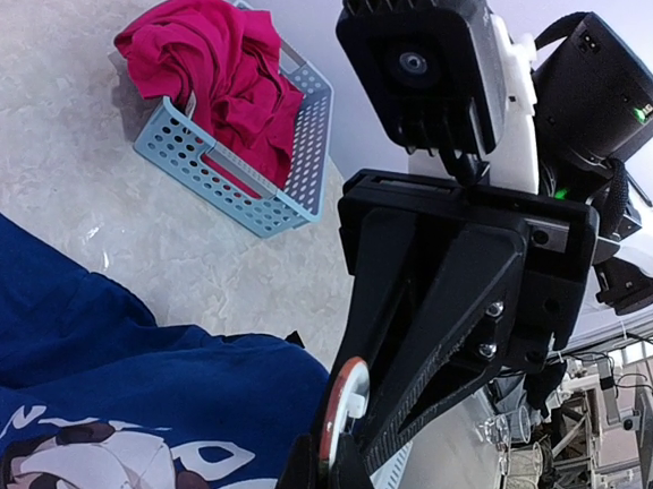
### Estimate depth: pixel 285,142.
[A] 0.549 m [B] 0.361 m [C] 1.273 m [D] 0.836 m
[A]

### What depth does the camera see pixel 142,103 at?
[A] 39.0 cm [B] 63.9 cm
[A]

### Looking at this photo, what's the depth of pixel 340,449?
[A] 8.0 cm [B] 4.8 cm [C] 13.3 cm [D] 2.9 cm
[A]

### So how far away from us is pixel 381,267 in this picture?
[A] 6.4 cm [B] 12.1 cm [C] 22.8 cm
[B]

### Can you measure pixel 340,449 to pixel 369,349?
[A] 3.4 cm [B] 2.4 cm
[A]

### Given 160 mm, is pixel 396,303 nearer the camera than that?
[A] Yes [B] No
[A]

